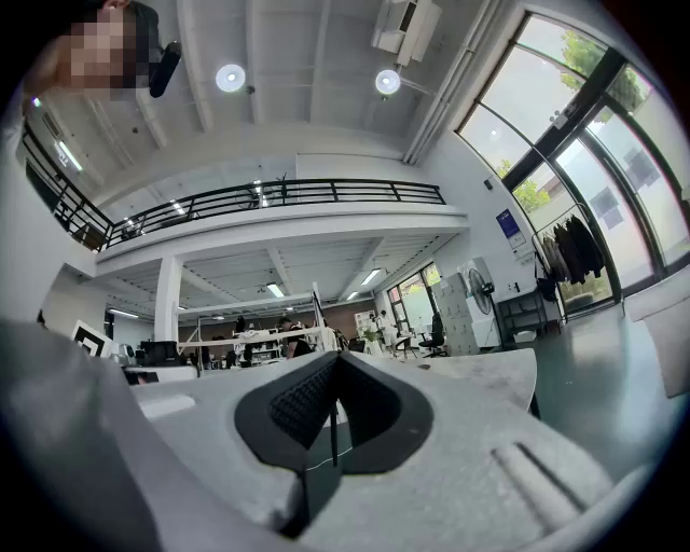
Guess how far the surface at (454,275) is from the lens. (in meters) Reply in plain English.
The surface at (454,275) sits 3.18 m from the camera.
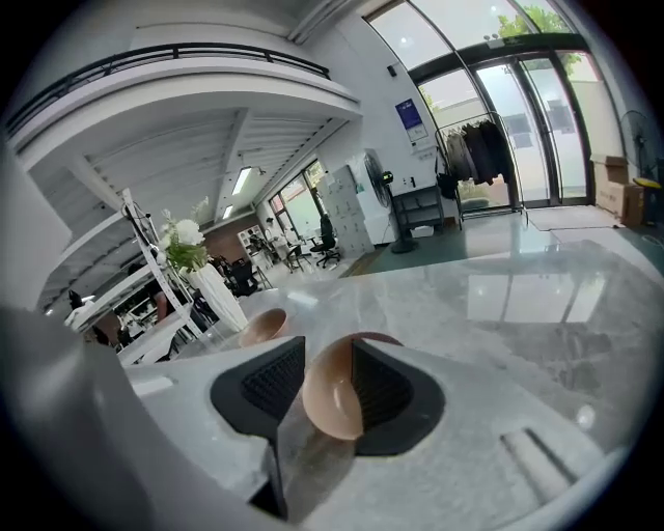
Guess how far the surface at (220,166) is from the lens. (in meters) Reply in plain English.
The surface at (220,166) sits 2.48 m from the camera.
